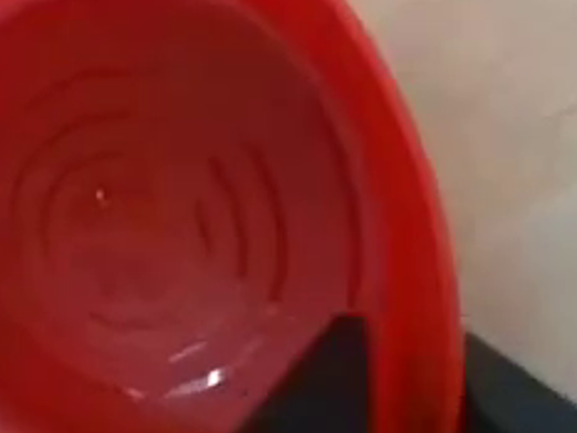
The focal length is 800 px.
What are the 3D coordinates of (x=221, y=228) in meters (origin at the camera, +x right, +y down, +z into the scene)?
(-0.010, 0.002, 0.128)

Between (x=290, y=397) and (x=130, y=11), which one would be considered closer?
(x=290, y=397)

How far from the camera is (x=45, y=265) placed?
0.14 metres

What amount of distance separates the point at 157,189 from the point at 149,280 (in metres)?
0.02

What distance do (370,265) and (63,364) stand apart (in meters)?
0.06

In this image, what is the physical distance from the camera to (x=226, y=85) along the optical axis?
0.12 m

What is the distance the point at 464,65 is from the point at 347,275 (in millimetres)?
36

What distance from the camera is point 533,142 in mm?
114

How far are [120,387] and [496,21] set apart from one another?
0.09 meters

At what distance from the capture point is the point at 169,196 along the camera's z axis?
0.13 metres

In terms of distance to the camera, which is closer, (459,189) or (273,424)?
(273,424)

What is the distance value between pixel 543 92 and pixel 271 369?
60 mm

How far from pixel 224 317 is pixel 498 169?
0.05 metres

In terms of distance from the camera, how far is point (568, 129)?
113 millimetres

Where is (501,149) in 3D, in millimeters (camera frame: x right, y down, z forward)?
(31, -10, 116)

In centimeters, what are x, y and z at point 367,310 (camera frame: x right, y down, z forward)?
(1.2, 1.4, 11.7)

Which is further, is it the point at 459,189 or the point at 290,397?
the point at 459,189

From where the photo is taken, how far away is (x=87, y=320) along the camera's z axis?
138 mm

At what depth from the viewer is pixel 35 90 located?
0.13 m

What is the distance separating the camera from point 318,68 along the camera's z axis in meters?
0.12

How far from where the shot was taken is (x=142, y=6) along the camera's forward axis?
0.12 metres
